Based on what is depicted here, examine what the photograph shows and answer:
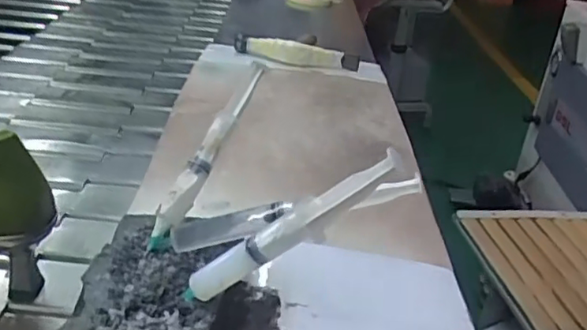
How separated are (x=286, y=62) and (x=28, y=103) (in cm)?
33.7

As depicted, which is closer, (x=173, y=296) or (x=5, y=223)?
(x=173, y=296)

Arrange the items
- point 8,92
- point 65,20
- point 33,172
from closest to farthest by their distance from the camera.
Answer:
point 33,172 < point 8,92 < point 65,20

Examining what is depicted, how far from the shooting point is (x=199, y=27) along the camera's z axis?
119.1cm

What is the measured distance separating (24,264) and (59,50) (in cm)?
61.3

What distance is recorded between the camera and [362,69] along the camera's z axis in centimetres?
84.9

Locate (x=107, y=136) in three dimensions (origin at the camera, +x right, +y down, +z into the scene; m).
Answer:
(-0.214, -0.032, 0.714)

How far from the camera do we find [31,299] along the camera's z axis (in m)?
0.47

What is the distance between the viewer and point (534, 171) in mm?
1918

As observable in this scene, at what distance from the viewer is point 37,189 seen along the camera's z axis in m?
0.43

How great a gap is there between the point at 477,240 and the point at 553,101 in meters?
0.95

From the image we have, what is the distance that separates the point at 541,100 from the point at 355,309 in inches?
65.92

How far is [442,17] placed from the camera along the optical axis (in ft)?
8.33

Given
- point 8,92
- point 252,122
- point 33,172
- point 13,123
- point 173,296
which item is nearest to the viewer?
point 173,296

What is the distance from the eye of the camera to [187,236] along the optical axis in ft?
1.26

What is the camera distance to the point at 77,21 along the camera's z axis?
1134mm

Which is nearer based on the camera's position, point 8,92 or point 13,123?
point 13,123

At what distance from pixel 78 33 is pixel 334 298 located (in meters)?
0.83

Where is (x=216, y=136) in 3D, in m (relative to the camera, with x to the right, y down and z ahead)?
(-0.050, -0.018, 0.404)

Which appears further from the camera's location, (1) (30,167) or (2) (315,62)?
(2) (315,62)

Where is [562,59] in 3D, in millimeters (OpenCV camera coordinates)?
(743, -291, 1716)

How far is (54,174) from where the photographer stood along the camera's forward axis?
62.3 centimetres

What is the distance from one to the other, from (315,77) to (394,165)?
1.702 ft
